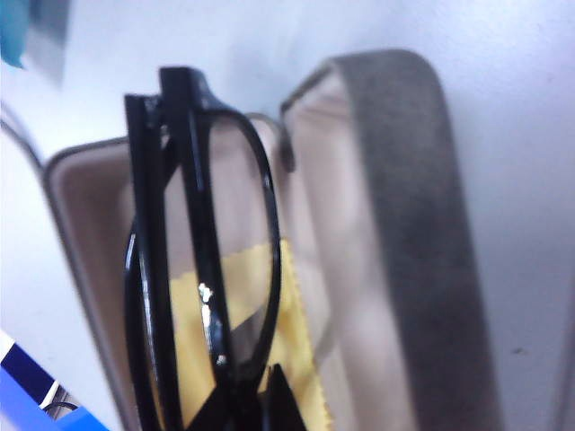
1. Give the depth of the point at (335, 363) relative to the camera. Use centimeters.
14 centimeters.
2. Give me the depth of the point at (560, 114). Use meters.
Estimated at 0.09 meters.
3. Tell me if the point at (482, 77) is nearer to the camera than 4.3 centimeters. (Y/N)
N
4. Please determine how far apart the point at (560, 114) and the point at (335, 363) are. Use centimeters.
That's roughly 10 centimeters.
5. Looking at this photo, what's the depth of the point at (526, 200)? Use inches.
Depth: 4 inches.
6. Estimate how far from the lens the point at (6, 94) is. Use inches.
I'd estimate 8 inches.
